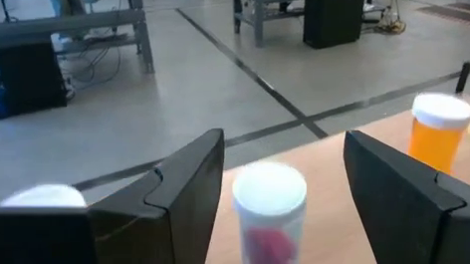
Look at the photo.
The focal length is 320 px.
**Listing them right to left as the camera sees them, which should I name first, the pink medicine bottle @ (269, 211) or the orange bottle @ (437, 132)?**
the orange bottle

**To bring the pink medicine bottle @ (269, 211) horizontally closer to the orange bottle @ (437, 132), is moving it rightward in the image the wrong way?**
no

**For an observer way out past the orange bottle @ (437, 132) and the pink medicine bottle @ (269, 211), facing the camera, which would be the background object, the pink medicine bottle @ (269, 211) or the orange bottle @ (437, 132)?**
the pink medicine bottle

